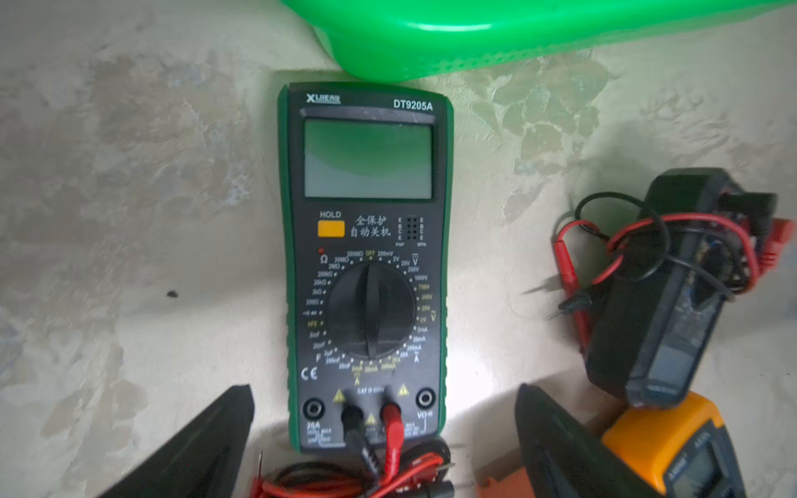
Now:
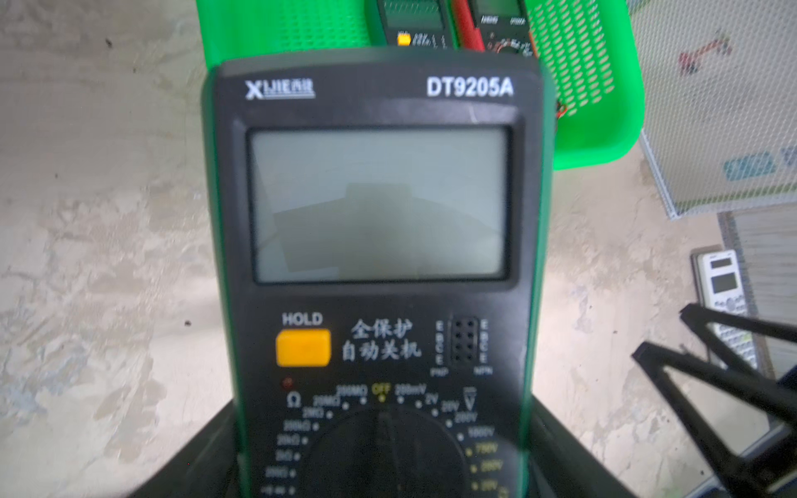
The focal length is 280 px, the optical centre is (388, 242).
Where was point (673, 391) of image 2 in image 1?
moved
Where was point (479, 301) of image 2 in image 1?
moved
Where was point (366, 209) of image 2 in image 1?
moved
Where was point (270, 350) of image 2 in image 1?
moved
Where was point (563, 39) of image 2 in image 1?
out of view
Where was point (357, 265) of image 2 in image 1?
moved
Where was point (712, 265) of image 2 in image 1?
out of view
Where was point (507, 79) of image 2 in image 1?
moved
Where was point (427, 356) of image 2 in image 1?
moved
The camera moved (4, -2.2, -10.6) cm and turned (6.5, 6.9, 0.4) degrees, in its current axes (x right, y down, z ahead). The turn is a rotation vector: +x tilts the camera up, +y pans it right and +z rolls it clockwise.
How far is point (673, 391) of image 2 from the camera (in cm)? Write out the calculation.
Match in image 1: it moved, so can't triangulate
Depth ≈ 17.5 cm
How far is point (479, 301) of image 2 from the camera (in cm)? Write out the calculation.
Match in image 1: it moved, so can't triangulate
Depth ≈ 6.8 cm
